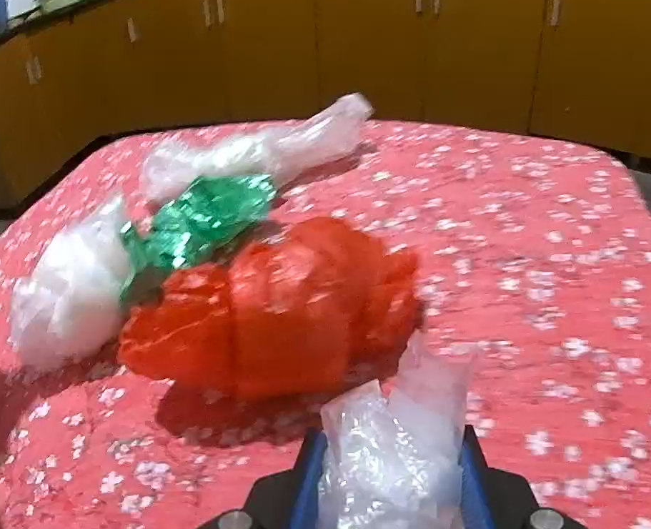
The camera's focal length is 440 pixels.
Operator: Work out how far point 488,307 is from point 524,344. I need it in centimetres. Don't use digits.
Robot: Three centimetres
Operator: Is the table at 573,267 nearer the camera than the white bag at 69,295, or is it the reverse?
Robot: The white bag
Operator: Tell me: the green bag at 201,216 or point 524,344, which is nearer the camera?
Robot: Point 524,344
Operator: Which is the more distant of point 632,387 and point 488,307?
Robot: Point 488,307
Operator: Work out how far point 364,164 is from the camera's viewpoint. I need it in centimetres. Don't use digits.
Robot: Thirty-two centimetres
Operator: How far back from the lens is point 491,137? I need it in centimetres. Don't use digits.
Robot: Thirty-five centimetres
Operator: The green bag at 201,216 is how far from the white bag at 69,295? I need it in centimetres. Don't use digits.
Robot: Eight centimetres
